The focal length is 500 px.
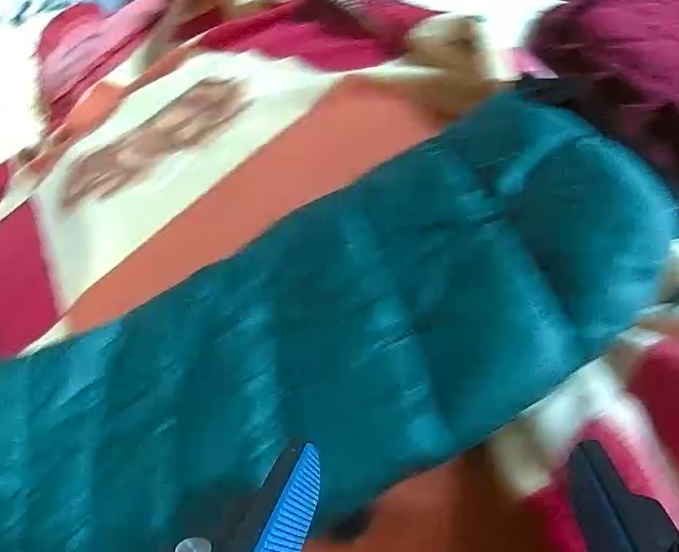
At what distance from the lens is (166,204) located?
34.2 centimetres

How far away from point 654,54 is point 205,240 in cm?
28.1

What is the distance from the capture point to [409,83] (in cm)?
30.5

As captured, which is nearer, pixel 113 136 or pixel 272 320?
pixel 272 320

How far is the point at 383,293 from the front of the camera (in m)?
0.176

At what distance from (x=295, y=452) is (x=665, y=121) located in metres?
0.221

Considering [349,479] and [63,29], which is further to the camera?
[63,29]

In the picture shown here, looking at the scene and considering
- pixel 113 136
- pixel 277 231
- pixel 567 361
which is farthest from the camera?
pixel 113 136

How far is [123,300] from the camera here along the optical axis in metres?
0.293

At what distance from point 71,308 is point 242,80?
0.244 meters

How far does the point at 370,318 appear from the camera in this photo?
0.173 metres

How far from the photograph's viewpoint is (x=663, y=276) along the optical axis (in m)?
0.145

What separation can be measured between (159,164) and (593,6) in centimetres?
34.4

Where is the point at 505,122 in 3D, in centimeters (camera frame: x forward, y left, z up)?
(18.4, -6.3, 6.2)

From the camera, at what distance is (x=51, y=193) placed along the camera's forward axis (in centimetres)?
46.0

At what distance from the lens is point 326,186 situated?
28.2 cm

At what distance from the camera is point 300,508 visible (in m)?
0.099

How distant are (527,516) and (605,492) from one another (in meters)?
0.069

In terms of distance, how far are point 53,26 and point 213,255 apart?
1.008 metres

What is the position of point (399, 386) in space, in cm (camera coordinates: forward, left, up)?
(15.2, -1.8, -3.4)

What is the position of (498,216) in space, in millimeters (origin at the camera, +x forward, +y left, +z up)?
(166, -54, 21)

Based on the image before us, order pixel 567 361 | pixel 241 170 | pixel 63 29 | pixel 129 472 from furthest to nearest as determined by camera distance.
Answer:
pixel 63 29, pixel 241 170, pixel 129 472, pixel 567 361

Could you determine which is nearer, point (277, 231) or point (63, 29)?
point (277, 231)
